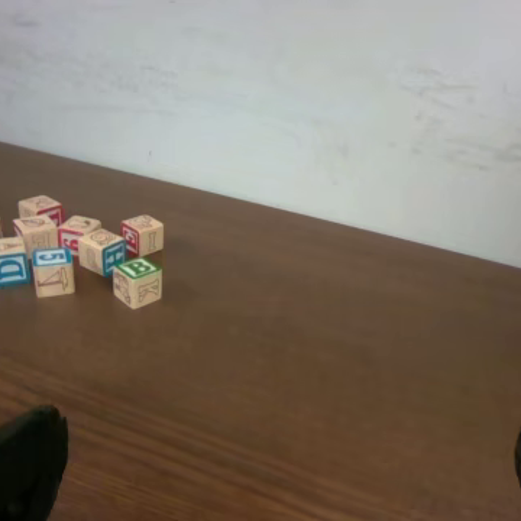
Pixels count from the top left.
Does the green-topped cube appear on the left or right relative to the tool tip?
Left.
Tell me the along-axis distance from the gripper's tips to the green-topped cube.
0.279 meters.
